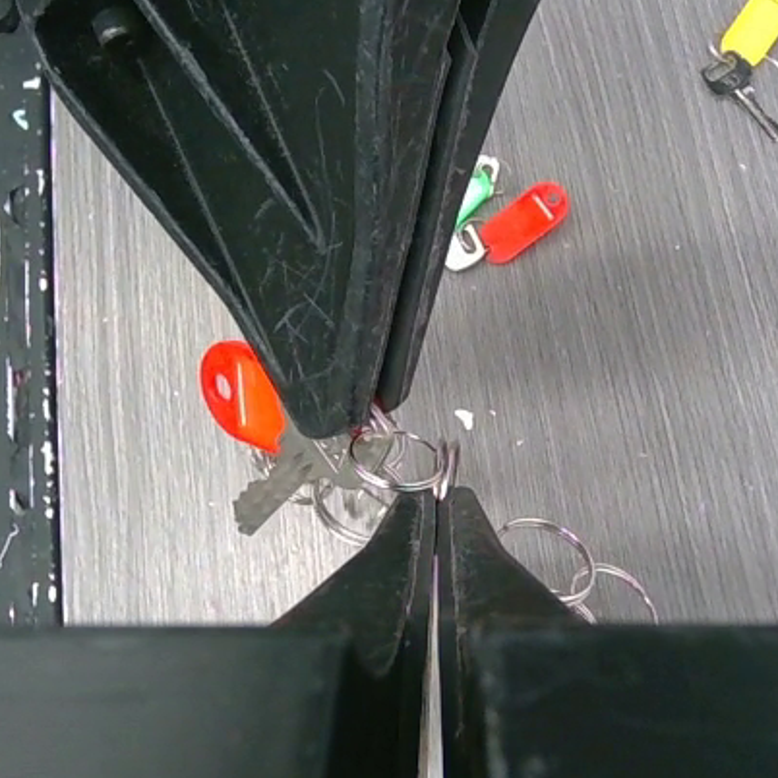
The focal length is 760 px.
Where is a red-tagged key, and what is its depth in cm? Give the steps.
Pixel: (542, 208)
Edges: (488, 249), (564, 191)
Span in the image = √((564 − 488)² + (249 − 191)²) = 96 px
Real span ≈ 4.6 cm
Depth = focal length × real span / span in the image = 760 × 4.6 / 96 = 36.4 cm
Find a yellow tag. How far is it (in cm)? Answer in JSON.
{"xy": [771, 10], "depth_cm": 37.6}
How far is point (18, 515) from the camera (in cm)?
34.8
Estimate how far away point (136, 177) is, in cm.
11.8
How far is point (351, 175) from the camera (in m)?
0.108
